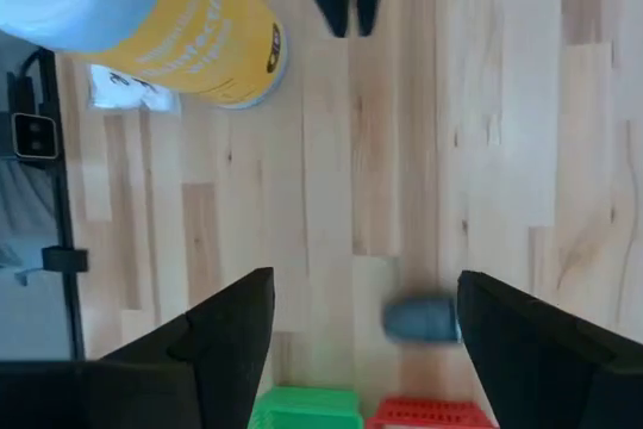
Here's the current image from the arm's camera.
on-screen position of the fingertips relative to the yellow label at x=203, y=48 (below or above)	Below.
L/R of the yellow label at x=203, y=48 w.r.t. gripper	Left.
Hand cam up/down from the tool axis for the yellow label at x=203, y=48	Up.
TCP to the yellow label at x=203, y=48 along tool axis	0.165 m.
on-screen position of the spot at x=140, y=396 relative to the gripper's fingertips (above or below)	Below.
